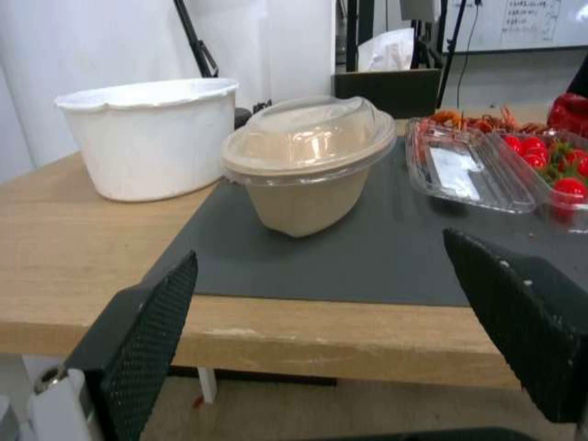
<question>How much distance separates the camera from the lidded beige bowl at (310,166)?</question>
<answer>I'd say 21.4 cm.</answer>
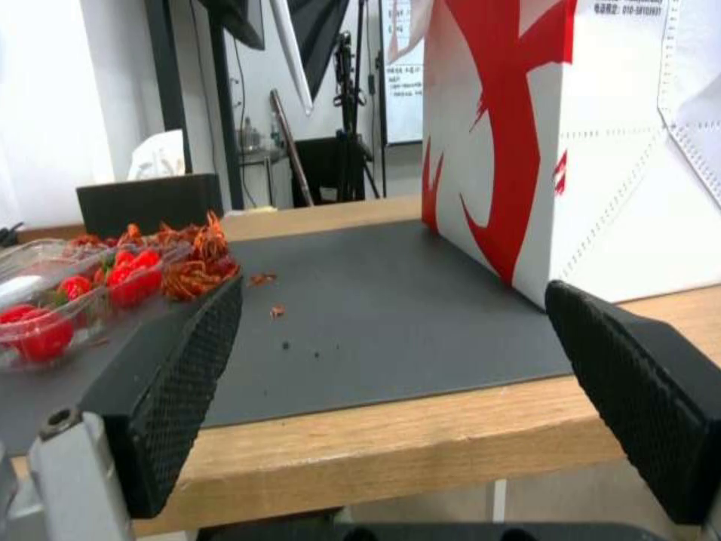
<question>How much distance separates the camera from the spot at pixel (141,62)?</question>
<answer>I'd say 90.8 cm.</answer>
